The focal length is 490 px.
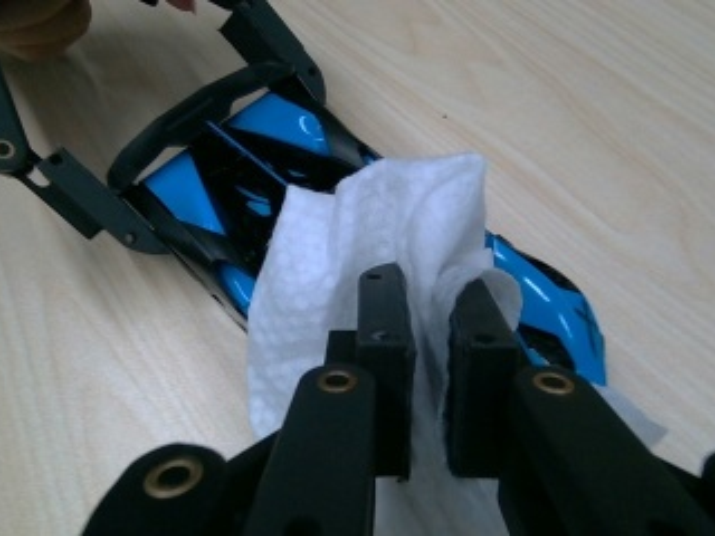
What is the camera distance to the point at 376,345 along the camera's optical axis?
71 mm

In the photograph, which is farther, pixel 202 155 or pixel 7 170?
pixel 202 155

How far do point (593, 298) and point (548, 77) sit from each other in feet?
0.33

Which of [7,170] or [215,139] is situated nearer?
[7,170]

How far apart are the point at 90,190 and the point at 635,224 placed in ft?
0.55

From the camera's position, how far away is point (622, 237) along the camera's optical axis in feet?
0.51

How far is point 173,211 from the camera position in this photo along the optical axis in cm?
14.1

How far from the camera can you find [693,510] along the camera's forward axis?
0.149ft

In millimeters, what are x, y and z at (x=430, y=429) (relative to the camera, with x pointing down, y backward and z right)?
(28, -84, 13)

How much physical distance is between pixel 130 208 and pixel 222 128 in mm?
37

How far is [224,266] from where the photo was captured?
0.13 metres

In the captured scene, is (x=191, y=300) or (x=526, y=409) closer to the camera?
(x=526, y=409)

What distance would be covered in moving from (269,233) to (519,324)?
2.76 inches

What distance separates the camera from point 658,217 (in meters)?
0.16

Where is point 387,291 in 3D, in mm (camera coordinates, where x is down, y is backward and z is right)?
(4, -86, 5)

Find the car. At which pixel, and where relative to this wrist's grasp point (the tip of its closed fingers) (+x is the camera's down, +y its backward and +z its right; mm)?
[264,135], offset (-48, -39, -40)

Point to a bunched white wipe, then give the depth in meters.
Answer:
[365,235], 0.101 meters

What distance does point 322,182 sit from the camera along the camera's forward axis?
0.479 feet

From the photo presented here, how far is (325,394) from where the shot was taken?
6.6 cm

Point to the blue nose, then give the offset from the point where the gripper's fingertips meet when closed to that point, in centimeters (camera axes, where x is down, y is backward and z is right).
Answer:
(568, 313), offset (0.3, 0.9, 3.4)
